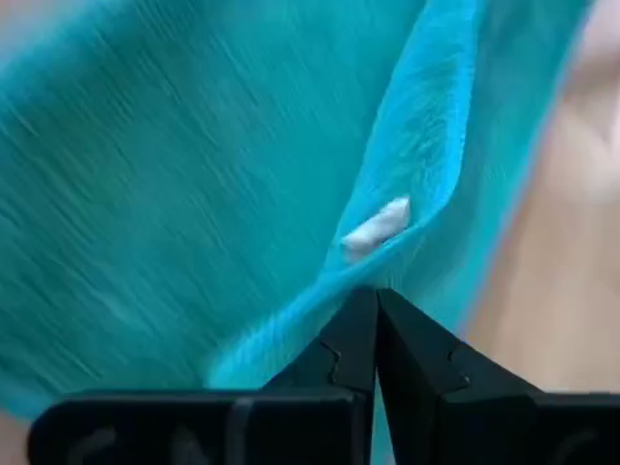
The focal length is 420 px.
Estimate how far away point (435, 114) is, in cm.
13.7
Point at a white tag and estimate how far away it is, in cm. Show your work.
Pixel: (377, 222)
Endpoints: (344, 256), (410, 205)
Size in the image = √((410 - 344)² + (256 - 205)²) = 83 px
True size ≈ 2.5 cm
Depth = focal length · true size / size in the image = 420 · 2.5 / 83 = 12.7 cm
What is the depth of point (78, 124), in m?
0.10
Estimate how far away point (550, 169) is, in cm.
17.7
